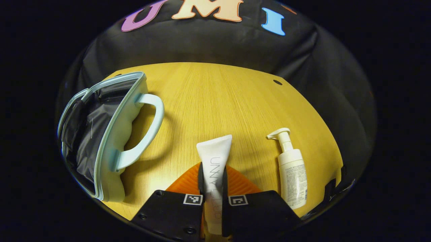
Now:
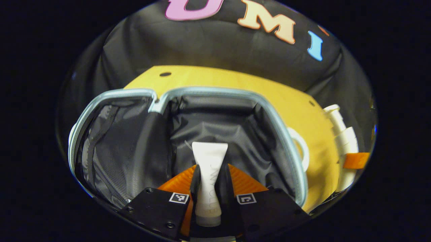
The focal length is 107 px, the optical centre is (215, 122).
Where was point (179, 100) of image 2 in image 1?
[98, 91]
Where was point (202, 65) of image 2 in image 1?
[149, 62]
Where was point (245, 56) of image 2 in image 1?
[184, 44]
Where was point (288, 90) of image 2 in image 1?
[240, 70]
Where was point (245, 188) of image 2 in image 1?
on the gripper
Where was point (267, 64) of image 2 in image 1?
[210, 46]
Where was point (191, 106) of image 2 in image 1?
[103, 94]
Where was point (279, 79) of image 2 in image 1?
[231, 60]
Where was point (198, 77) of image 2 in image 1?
hidden
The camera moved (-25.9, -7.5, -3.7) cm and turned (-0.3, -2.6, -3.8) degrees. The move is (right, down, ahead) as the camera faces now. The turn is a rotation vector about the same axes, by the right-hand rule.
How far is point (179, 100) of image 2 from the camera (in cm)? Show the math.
In image 1: (98, 91)
Lens distortion: too large to triangulate
Estimated depth ≈ 21.1 cm
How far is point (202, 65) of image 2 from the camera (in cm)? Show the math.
In image 1: (149, 62)
Lens distortion: too large to triangulate
Estimated depth ≈ 48.2 cm
